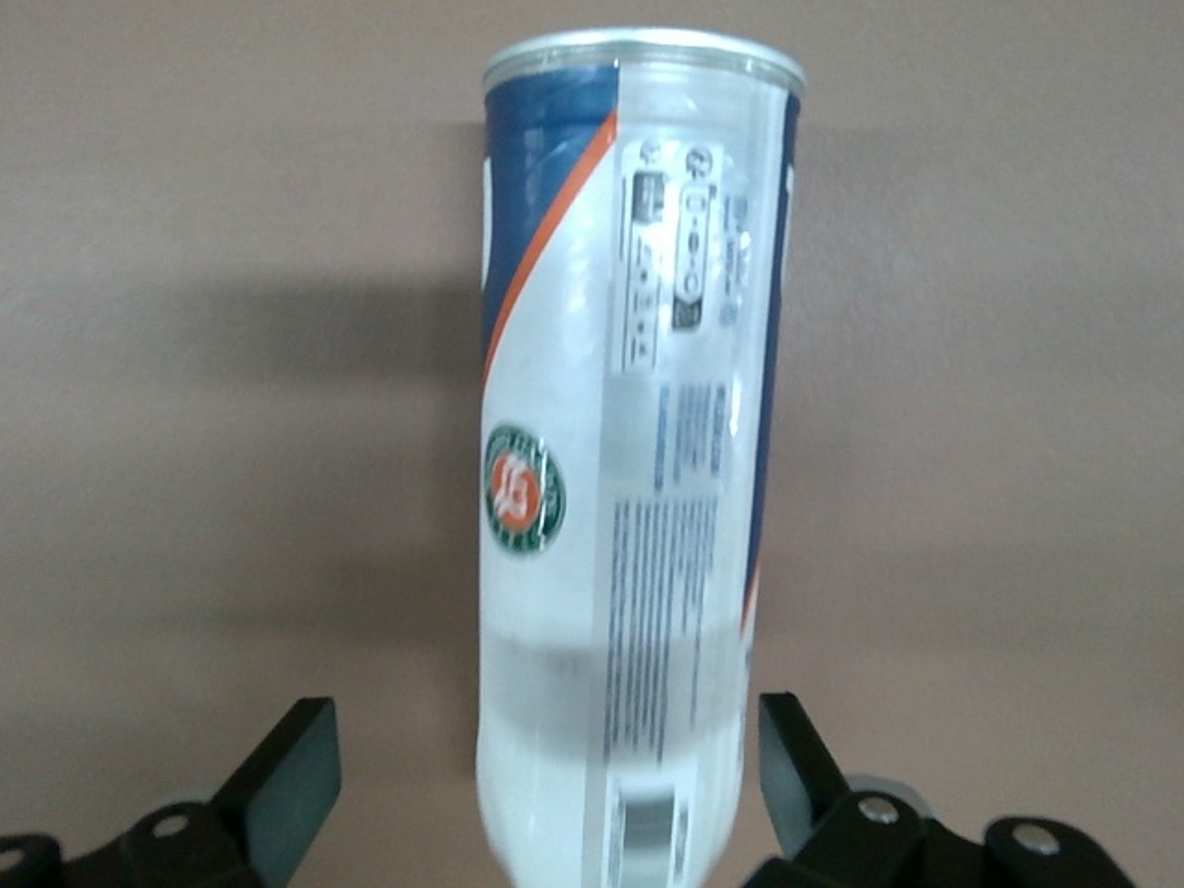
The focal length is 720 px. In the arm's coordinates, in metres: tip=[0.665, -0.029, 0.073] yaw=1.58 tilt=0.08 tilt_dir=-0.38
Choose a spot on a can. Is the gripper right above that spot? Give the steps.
Can: pixel (629, 463)
Spot straight below the gripper: (549, 707)
Error right in the picture ≈ 0.019 m
Error up in the picture ≈ 0.058 m
Picture right, in the arm's axes = (cos(yaw), sin(yaw)) = (cos(1.58), sin(1.58)) = (-0.009, 1.000)
Picture up, in the arm's axes = (-sin(yaw), cos(yaw)) = (-1.000, -0.009)
Move = error right × picture right + error up × picture up = 0.019 × (-0.009, 1.000) + 0.058 × (-1.000, -0.009) = (-0.058, 0.018) m
Target = tip + move = (0.665, -0.029) + (-0.058, 0.018) = (0.607, -0.011) m
Distance to move = √((-0.058)² + 0.018²) = 0.061 m
Lined up (within 0.02 m)? 0.061 ≥ 0.02, so no
